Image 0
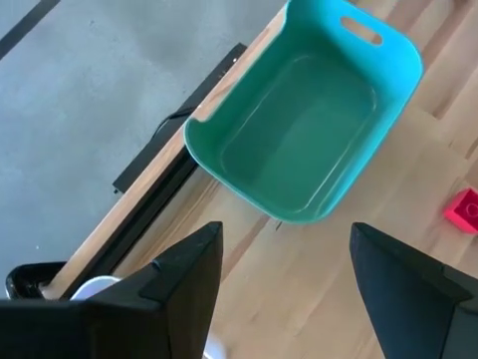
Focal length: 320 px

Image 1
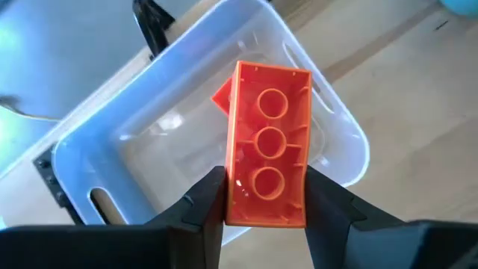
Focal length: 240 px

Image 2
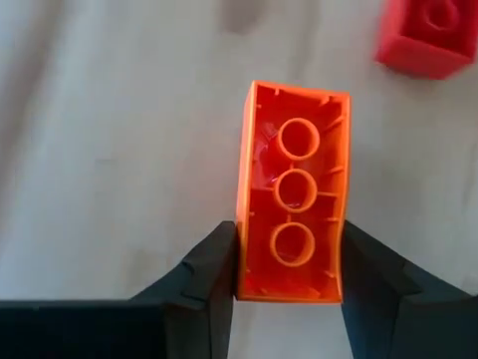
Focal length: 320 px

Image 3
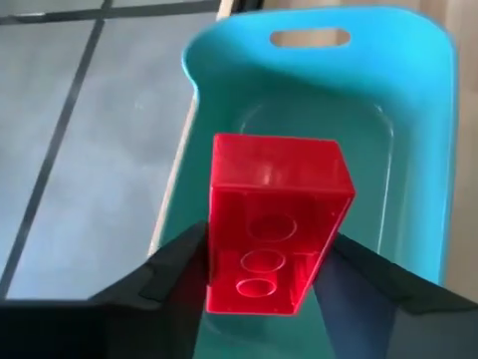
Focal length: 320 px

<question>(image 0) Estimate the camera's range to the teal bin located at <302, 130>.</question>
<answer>Looking through the camera, the teal bin located at <302, 130> is about 345mm away.</answer>
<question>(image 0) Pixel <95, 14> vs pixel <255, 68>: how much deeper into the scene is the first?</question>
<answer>Relative to the camera, pixel <95, 14> is deeper than pixel <255, 68> by 1074mm.</answer>
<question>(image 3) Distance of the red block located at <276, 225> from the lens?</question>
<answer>The distance from the camera to the red block located at <276, 225> is 77mm.</answer>
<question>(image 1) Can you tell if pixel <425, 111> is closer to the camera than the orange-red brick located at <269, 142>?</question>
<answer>No</answer>
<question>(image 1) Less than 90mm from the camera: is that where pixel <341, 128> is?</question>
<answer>No</answer>
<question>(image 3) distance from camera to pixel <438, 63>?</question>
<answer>The camera depth at pixel <438, 63> is 150mm.</answer>
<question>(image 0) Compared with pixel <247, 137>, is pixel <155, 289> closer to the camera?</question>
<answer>Yes</answer>
